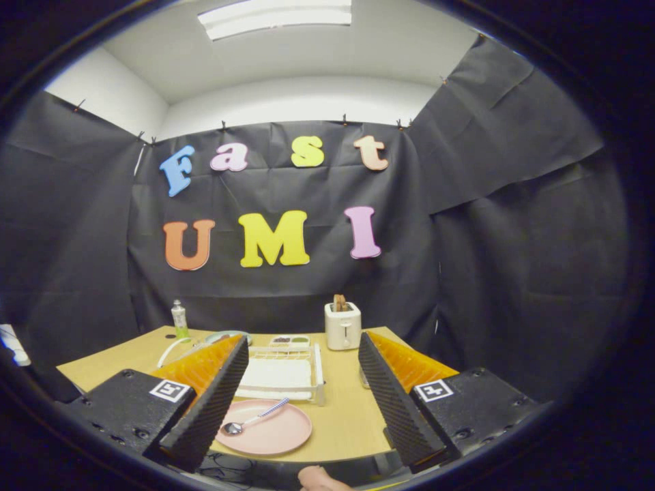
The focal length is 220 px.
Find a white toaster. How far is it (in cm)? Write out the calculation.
Pixel: (342, 325)
Endpoints: (324, 327), (361, 325)
Size in the image = √((361 − 324)² + (327 − 325)²) = 37 px
Physical size ≈ 13.1 cm
Distance from the camera = focal length × physical size ÷ size in the image = 220 × 13.1 ÷ 37 = 77.9 cm
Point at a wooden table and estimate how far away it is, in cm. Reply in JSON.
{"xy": [344, 409], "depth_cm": 34.9}
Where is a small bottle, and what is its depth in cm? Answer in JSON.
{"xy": [179, 319], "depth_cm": 75.0}
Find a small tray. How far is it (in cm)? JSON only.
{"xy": [290, 339], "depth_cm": 84.9}
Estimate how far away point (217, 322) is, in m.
1.03
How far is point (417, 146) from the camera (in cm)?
111.5
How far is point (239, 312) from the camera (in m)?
1.05
